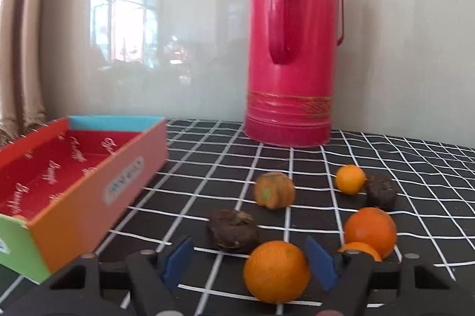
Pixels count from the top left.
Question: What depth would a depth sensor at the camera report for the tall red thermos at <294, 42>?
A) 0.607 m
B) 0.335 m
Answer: B

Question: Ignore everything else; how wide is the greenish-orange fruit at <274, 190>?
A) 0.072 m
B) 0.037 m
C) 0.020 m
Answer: B

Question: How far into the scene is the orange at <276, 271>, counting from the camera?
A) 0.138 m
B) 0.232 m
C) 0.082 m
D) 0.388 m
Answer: A

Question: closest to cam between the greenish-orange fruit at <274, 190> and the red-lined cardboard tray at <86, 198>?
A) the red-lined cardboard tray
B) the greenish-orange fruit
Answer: A

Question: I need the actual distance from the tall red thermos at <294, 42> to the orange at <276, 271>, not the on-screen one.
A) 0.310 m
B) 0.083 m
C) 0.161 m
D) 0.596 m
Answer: A

